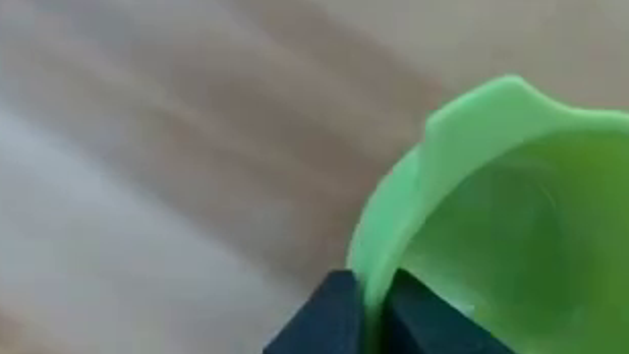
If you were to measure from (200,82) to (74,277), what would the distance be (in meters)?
0.05

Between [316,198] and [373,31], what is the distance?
1.44 inches

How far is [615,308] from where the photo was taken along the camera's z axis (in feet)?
0.43

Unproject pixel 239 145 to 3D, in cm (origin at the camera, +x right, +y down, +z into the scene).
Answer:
(-1.6, -0.7, 14.0)

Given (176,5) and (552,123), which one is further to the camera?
(176,5)

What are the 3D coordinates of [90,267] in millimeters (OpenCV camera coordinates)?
(-50, 20, 146)

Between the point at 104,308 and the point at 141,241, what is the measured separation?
0.72 inches

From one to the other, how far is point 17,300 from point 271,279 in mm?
58

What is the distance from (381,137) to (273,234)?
0.03m

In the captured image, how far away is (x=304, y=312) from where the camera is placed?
8.6 centimetres

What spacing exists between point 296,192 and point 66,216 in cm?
5.1

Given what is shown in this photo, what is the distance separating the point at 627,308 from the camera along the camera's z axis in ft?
0.43

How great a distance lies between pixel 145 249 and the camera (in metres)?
0.14

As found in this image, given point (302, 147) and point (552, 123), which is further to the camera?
point (302, 147)

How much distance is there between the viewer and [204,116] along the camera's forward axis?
0.14m

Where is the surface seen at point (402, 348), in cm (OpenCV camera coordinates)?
(1.1, 2.1, 8.2)

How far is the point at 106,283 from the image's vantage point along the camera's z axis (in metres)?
0.15

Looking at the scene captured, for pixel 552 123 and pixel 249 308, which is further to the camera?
pixel 249 308

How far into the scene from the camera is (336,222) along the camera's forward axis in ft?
0.47

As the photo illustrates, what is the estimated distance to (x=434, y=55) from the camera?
0.14 m

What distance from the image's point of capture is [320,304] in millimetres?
90
